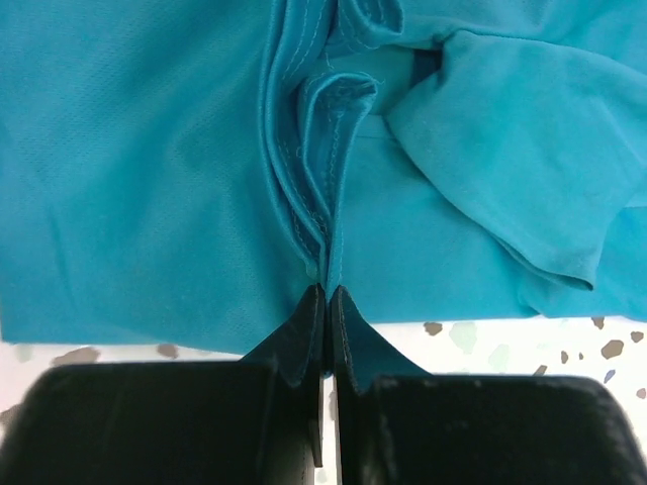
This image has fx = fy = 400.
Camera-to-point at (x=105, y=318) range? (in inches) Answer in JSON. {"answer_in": 7.0}
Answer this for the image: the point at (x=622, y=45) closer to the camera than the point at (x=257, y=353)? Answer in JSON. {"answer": false}
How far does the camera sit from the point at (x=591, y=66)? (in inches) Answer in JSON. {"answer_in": 7.9}
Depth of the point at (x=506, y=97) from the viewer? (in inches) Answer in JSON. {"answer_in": 7.5}
